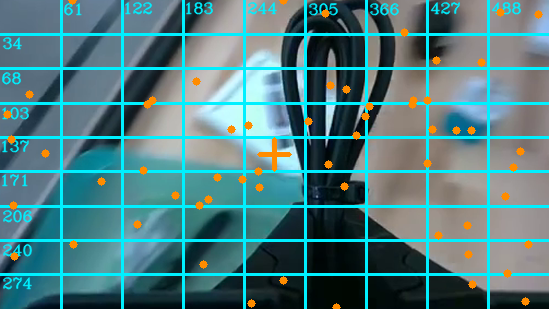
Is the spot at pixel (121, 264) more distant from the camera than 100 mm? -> Yes.
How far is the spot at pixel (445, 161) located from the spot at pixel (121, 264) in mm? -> 259 mm.
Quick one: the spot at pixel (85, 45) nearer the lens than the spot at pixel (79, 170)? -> No.
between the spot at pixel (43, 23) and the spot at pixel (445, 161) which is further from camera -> The spot at pixel (43, 23).
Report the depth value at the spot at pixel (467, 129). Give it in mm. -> 267 mm.
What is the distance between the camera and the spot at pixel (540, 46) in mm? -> 304 mm.
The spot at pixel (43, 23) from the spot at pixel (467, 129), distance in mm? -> 2174 mm.
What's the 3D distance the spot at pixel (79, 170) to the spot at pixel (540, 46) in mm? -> 401 mm.
